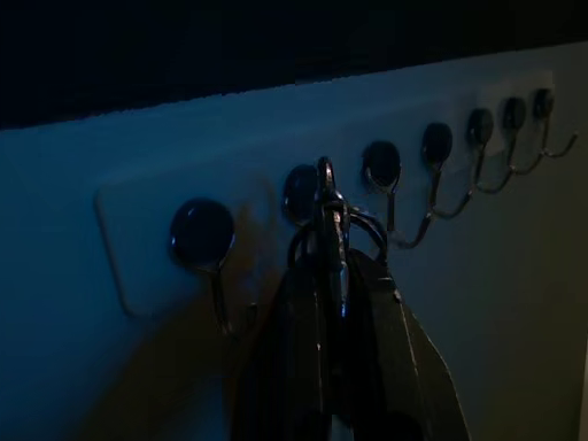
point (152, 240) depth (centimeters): 12.1
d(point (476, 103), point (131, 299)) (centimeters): 20.0
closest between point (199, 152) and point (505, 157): point (199, 152)
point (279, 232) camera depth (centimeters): 15.3
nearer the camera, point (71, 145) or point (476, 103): point (71, 145)
